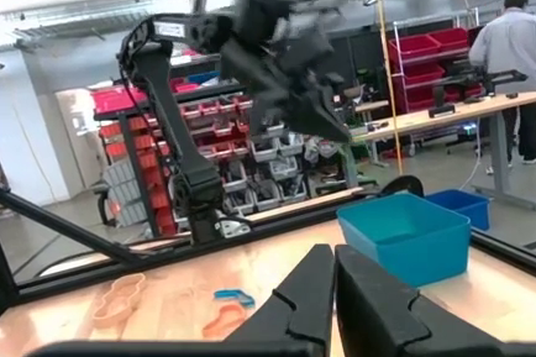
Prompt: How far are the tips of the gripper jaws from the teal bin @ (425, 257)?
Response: 40.8 cm.

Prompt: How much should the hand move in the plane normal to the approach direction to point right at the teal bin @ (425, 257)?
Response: 15.1 cm right, then 18.9 cm down.

